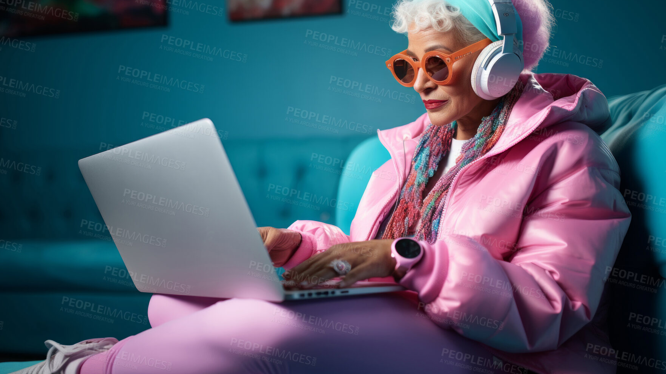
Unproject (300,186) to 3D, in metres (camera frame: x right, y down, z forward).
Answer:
(-0.15, 0.00, 2.14)

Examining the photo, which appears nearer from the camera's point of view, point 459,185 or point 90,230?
point 459,185

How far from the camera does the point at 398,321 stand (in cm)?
75

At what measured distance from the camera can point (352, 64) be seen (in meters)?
2.46

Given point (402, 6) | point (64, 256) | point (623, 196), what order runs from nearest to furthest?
point (623, 196) → point (402, 6) → point (64, 256)

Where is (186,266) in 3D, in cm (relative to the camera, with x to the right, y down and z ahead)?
(-24, 13, 77)

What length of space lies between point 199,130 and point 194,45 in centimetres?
226

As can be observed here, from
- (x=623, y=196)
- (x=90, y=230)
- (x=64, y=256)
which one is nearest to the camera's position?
(x=623, y=196)

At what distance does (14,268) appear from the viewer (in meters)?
1.92

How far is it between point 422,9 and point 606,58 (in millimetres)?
1384

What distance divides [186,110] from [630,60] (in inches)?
87.6

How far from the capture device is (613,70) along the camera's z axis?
2.02 metres

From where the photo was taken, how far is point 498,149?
37.3 inches

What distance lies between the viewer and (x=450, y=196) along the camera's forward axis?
1020mm

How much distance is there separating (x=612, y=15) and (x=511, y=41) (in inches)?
53.4

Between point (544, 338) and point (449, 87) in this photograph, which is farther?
point (449, 87)

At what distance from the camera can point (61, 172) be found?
2412 mm

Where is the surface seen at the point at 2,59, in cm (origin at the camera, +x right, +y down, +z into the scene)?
(-204, -79, 292)

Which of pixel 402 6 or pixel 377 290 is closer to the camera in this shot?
pixel 377 290

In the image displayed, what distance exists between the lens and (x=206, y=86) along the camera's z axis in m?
2.66

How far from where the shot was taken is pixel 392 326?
0.74 metres

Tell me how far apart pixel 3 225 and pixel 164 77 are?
113 centimetres

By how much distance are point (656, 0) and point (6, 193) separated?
319 centimetres
